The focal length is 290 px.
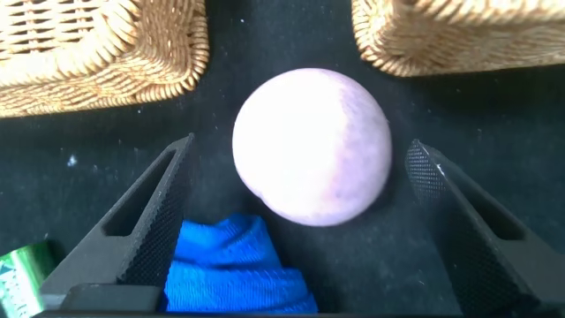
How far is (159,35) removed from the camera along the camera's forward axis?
11.2 centimetres

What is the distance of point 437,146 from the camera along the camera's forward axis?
0.143 meters

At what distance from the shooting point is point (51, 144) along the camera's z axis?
0.556 feet

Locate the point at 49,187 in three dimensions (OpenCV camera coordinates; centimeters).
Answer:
(-14.0, 1.6, 17.2)

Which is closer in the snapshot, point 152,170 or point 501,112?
point 152,170

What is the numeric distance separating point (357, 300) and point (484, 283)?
8.8cm

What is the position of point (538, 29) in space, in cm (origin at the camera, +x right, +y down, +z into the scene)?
(8.3, -4.3, 9.2)

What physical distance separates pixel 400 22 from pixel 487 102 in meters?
0.074

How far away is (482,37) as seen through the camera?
0.096 meters

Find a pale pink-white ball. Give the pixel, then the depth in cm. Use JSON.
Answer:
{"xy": [311, 145], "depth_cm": 10.3}

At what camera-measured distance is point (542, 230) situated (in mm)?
140

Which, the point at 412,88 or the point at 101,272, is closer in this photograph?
the point at 101,272

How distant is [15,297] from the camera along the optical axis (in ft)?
0.518

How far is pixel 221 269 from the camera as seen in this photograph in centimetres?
12.8

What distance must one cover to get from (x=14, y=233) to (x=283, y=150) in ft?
0.617

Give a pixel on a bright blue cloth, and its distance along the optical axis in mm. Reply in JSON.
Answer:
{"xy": [236, 278], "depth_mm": 127}

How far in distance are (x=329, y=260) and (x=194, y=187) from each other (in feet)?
0.276

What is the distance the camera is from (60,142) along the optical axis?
0.169 m

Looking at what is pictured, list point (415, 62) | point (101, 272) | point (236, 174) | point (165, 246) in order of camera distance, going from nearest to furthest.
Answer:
point (101, 272) < point (165, 246) < point (415, 62) < point (236, 174)
